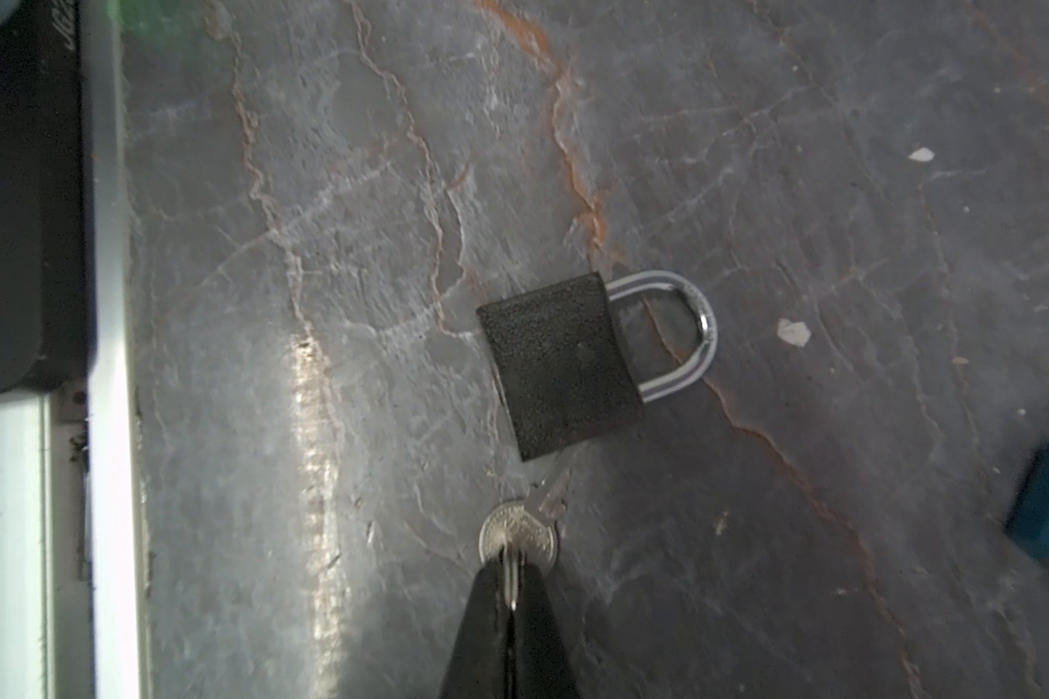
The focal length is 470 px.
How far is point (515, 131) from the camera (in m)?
0.12
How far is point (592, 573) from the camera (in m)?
0.10
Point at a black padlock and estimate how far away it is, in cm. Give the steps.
Position in the image: (573, 395)
Endpoints: (584, 276), (629, 423)
Size in pixels = √((629 - 584)² + (423 - 276)²) = 154 px
Physical size ≈ 3.1 cm
Depth = focal length × physical size / size in pixels = 470 × 3.1 / 154 = 9.5 cm
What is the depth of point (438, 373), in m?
0.11
